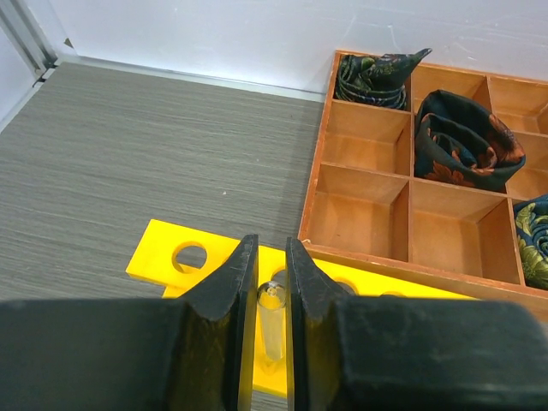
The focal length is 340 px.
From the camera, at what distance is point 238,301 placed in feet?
0.263

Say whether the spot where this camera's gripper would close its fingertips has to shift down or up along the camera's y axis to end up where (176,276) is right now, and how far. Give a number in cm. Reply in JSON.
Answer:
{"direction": "down", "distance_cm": 2.5}

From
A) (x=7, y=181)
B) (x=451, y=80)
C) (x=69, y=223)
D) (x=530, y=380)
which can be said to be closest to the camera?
(x=530, y=380)

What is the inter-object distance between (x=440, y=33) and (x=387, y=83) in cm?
9.1

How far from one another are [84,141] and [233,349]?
387 mm

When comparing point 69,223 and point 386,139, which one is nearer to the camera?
point 69,223

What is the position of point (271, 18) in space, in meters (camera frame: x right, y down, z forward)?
(-0.003, -0.213, 0.376)

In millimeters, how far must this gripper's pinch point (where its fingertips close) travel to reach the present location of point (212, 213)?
189

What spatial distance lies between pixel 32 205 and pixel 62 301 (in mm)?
367

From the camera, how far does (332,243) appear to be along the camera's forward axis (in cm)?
31.0

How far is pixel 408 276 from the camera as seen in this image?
0.842 feet

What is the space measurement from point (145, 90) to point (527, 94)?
0.454 m

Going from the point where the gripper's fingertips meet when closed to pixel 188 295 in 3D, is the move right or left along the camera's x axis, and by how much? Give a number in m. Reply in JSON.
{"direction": "left", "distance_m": 0.019}

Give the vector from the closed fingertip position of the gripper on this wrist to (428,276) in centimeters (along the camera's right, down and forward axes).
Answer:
(11.9, 3.6, 10.2)

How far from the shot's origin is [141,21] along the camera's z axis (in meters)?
0.411

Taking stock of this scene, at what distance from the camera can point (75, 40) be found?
45.4 centimetres

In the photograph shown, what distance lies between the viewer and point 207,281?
0.094 meters

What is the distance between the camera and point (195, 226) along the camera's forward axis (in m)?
0.321

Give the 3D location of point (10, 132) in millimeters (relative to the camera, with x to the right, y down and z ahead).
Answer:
(-302, -86, 380)

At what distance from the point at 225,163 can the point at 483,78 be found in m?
0.303

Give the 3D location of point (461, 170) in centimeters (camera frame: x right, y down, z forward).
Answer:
(15.7, -3.0, 27.8)

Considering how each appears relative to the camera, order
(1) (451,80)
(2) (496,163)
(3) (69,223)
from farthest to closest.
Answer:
(1) (451,80) > (3) (69,223) > (2) (496,163)

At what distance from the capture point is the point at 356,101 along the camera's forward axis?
35.3 centimetres

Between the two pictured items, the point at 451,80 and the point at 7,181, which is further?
the point at 451,80

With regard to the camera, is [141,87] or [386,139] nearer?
[386,139]

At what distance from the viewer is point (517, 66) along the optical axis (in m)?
0.365

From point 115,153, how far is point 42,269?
0.454 feet
